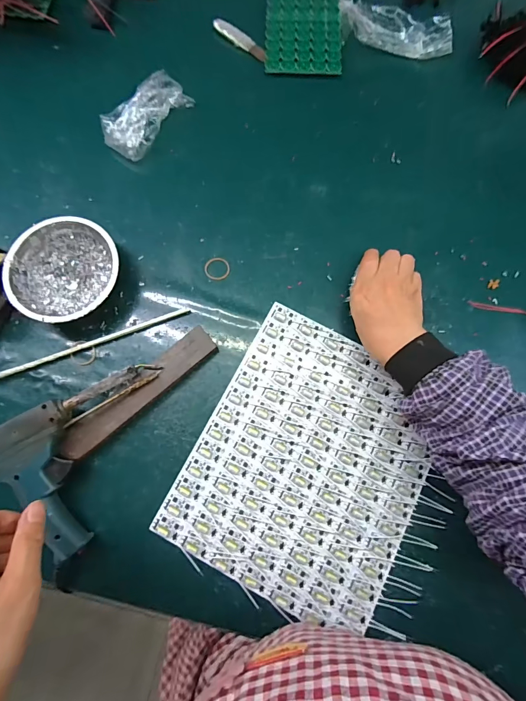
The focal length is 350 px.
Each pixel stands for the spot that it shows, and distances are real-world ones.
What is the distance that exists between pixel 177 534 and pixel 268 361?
214 millimetres

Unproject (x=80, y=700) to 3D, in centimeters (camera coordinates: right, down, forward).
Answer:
(-53.4, 102.5, 101.0)

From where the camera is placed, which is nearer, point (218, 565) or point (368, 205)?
point (218, 565)

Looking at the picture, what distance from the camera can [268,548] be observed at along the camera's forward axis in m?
0.37

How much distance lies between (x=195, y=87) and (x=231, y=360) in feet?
1.32

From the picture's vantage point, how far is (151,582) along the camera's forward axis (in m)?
0.37

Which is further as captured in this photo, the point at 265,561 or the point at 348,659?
the point at 265,561

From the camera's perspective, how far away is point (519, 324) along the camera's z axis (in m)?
0.44

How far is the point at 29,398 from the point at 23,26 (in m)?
0.54

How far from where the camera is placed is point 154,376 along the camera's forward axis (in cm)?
39.2

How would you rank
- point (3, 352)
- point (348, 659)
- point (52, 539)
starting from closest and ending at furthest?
point (348, 659)
point (52, 539)
point (3, 352)

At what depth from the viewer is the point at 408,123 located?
491mm

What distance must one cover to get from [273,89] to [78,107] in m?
0.27

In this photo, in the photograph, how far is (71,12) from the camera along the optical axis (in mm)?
509

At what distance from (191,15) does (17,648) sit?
772 millimetres

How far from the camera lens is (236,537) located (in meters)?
0.37

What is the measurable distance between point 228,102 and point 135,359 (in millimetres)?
383

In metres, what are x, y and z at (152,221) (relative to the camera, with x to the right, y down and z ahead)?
(-0.144, -0.168, 0.451)

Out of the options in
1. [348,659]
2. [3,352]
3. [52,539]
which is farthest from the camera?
[3,352]

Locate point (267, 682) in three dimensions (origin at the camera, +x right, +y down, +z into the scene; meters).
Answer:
(0.003, 0.197, 0.205)

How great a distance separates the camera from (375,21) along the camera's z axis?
1.709 feet

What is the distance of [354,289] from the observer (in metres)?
0.39

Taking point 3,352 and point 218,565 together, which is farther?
point 3,352
